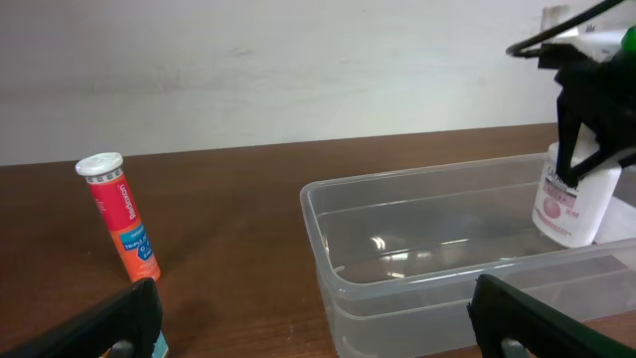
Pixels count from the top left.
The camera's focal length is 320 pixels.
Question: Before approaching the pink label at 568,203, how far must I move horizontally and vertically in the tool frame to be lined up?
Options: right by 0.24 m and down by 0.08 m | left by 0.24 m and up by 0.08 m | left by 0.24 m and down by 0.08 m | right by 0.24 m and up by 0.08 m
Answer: right by 0.24 m and down by 0.08 m

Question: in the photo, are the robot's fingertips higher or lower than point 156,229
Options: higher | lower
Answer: lower

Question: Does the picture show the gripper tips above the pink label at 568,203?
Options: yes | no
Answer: no

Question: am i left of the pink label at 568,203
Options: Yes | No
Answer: Yes

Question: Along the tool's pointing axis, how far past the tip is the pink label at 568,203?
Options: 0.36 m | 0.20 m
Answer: 0.20 m

